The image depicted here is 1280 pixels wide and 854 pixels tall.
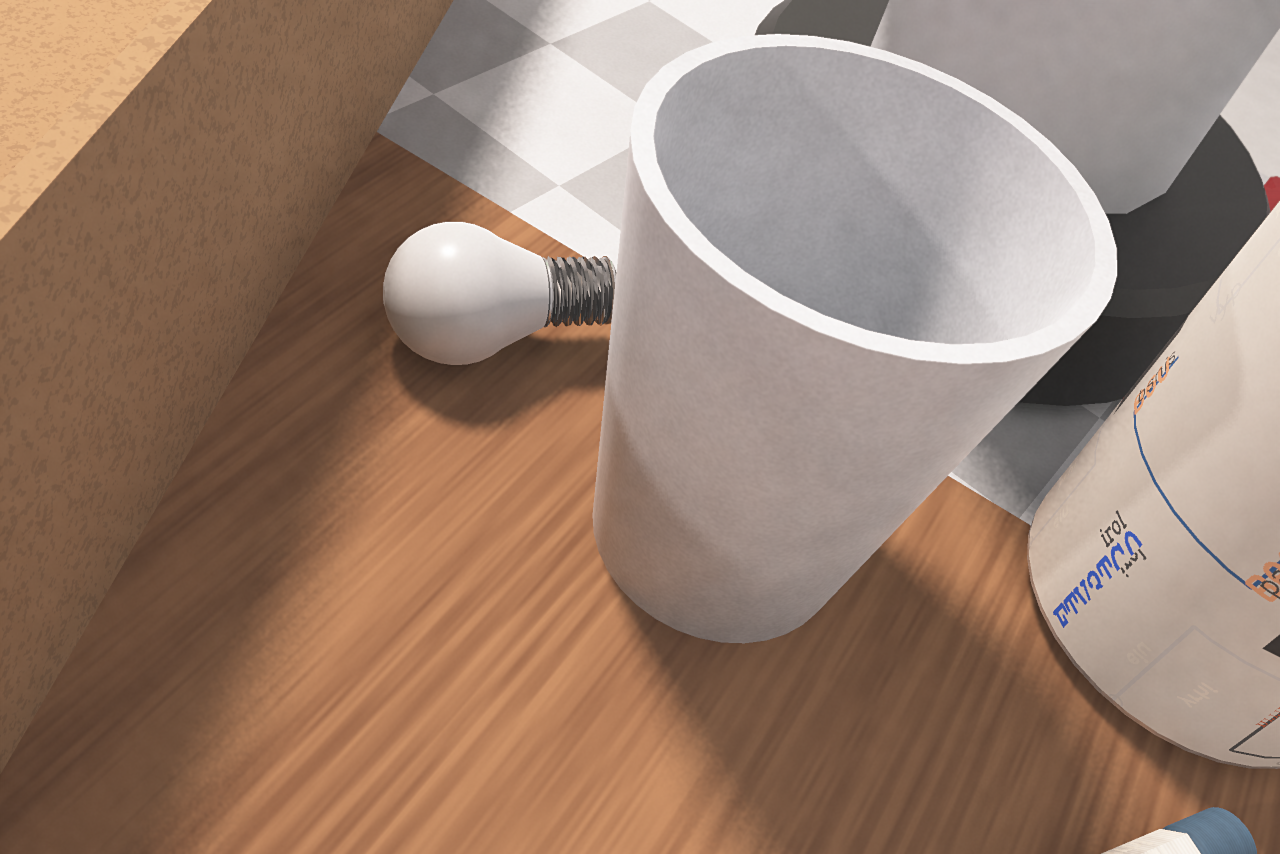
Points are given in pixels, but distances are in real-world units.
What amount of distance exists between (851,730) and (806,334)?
0.09 metres

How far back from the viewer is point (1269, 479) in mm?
163

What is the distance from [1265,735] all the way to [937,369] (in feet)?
0.35

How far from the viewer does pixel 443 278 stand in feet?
0.67

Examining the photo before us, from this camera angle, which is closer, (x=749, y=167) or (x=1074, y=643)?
(x=749, y=167)

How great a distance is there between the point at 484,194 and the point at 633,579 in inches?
4.28

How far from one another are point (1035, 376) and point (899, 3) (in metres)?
0.13

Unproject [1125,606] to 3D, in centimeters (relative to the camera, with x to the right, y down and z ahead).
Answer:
(8.1, 3.0, 19.2)

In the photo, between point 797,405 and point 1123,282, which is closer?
point 797,405

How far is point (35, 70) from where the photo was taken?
0.824ft

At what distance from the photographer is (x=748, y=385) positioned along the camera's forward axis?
0.466 feet

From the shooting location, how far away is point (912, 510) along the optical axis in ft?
0.57

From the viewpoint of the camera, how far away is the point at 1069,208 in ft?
0.53

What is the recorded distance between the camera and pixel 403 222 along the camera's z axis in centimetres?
24.9

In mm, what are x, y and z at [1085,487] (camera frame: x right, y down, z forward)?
(78, 11, 202)

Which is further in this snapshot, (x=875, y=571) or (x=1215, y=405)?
(x=875, y=571)

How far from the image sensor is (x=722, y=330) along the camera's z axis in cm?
13.8

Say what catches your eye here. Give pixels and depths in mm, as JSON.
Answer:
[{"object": "cup", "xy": [784, 394], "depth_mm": 140}]
